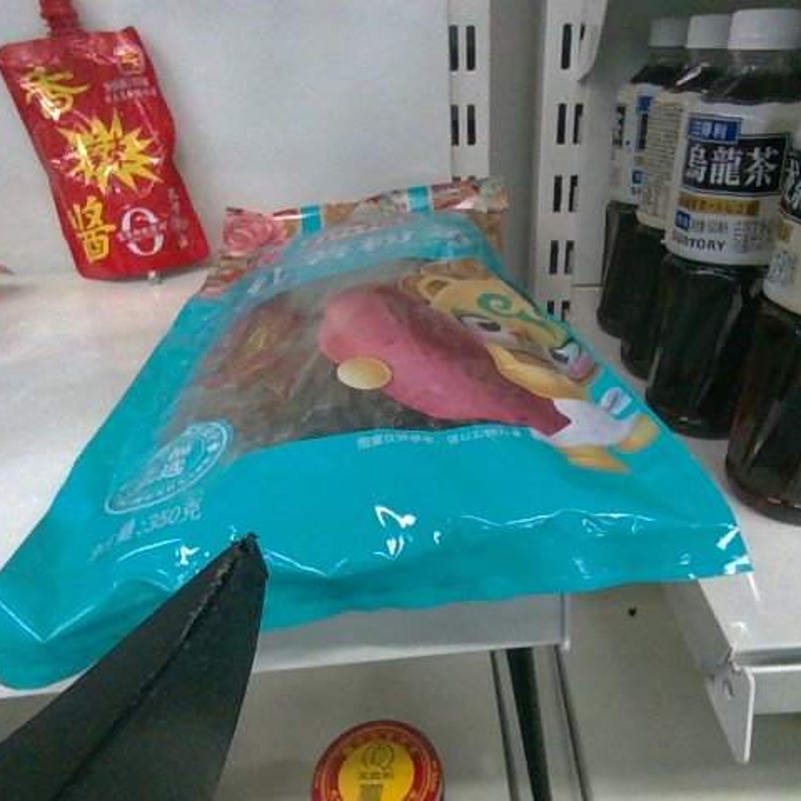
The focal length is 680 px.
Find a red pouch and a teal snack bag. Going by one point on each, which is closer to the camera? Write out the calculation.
Red pouch: at (92, 152), depth ≈ 43.2 cm
Teal snack bag: at (394, 449), depth ≈ 20.6 cm
Comparison: 20.6 < 43.2
Closer: teal snack bag
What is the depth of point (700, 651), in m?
0.27
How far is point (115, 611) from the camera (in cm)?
18.3
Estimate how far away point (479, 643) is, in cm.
23.2
